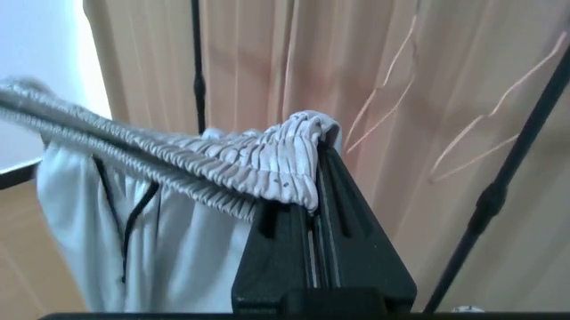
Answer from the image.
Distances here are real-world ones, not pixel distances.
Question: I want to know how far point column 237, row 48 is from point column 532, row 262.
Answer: About 111.3 centimeters

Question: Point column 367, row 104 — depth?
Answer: About 84.6 centimeters

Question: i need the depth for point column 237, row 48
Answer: About 99.0 centimeters

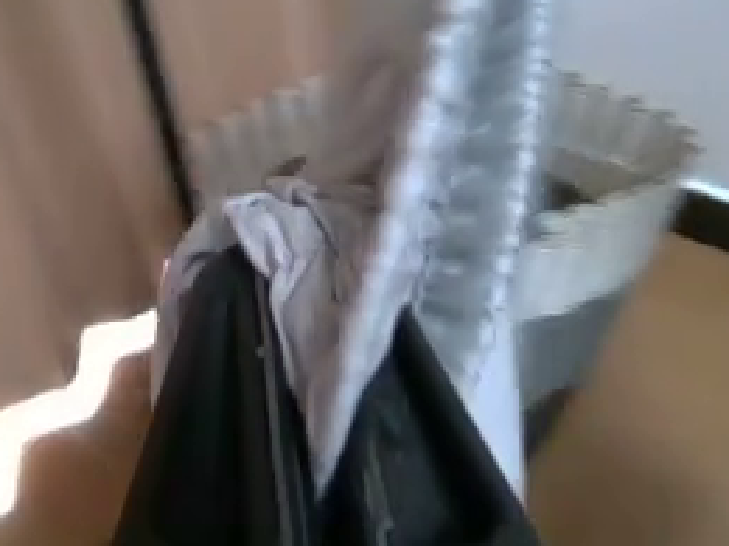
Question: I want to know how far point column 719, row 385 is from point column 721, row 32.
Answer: About 46.9 centimeters

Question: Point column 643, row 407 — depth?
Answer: About 122.7 centimeters

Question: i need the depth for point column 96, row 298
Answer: About 124.3 centimeters

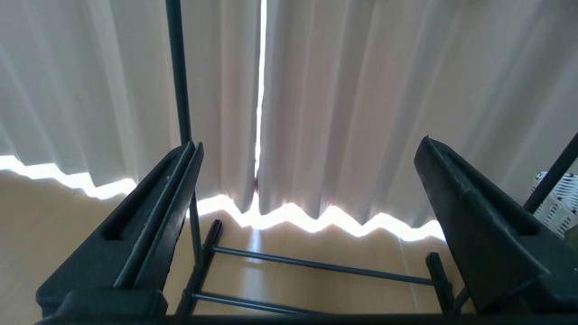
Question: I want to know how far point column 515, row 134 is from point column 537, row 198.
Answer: About 34.8 centimeters

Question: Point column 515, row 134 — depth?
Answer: About 84.5 centimeters

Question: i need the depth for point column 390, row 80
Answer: About 82.0 centimeters

